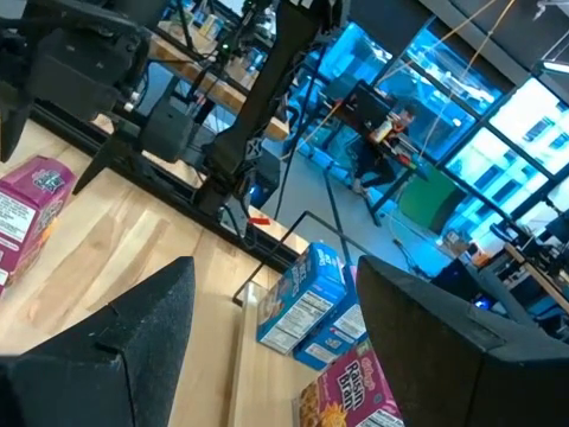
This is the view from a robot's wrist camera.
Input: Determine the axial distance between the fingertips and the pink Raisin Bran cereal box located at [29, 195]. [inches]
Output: The pink Raisin Bran cereal box located at [29, 195] is 8.2 inches ahead.
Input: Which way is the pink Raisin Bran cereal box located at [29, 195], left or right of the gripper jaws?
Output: For the pink Raisin Bran cereal box located at [29, 195], it's left.
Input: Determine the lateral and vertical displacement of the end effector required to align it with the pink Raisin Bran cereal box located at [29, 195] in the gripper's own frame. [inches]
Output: To center the pink Raisin Bran cereal box located at [29, 195] on the tool axis, the gripper moves 7.6 inches to the left and 1.8 inches down.
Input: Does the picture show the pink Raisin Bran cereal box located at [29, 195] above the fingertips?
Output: Yes.
